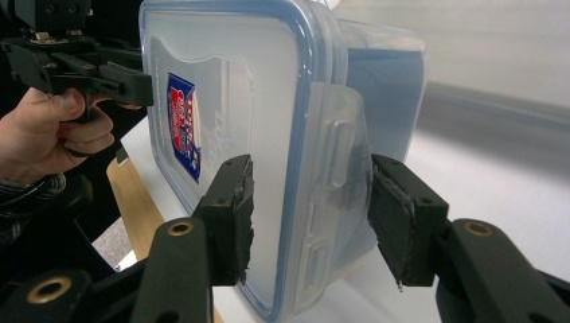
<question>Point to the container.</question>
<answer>column 269, row 81</answer>
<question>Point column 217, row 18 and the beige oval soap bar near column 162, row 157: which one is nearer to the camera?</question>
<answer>not in view</answer>
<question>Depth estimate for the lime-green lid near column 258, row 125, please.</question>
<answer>no lime-green lid in view</answer>
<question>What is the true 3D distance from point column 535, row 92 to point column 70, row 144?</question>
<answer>39.1 centimeters</answer>
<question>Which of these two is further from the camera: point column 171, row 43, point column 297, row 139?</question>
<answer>point column 171, row 43</answer>
